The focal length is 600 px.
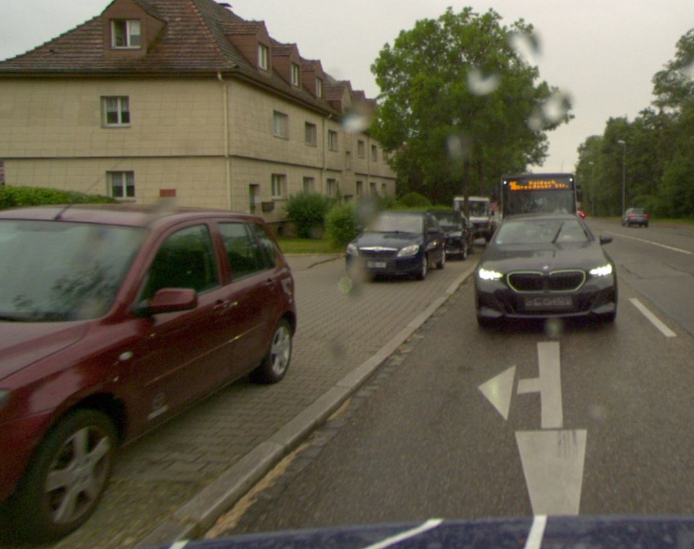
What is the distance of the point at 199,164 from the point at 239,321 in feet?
66.7

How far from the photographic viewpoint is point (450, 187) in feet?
159

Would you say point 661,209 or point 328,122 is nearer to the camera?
point 328,122

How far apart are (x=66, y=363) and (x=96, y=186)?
22.9 meters

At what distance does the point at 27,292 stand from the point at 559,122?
20.7 meters

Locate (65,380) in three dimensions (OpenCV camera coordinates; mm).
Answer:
(-1219, 471, 3445)

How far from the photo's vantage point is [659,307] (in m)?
8.79

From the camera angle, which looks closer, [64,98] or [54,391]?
[54,391]

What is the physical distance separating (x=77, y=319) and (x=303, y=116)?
25504 mm

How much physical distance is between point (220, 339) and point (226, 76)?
19587mm

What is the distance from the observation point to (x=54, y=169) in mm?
25272

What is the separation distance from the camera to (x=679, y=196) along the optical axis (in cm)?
5829

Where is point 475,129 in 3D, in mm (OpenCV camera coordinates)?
(4475, -5024, 20410)

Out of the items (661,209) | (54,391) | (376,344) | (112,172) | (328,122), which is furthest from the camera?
(661,209)

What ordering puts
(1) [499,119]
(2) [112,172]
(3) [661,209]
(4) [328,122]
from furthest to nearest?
(3) [661,209], (4) [328,122], (2) [112,172], (1) [499,119]

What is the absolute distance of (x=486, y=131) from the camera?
2022 cm

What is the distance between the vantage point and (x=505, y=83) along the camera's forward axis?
1965cm

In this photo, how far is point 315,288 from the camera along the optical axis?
12.9m

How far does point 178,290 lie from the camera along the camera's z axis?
4902 mm

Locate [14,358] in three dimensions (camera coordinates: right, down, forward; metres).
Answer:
(-1.44, 0.36, 3.48)

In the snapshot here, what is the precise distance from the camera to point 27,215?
19.2 m

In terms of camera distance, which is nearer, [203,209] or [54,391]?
[54,391]

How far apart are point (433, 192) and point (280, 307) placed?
41676 millimetres
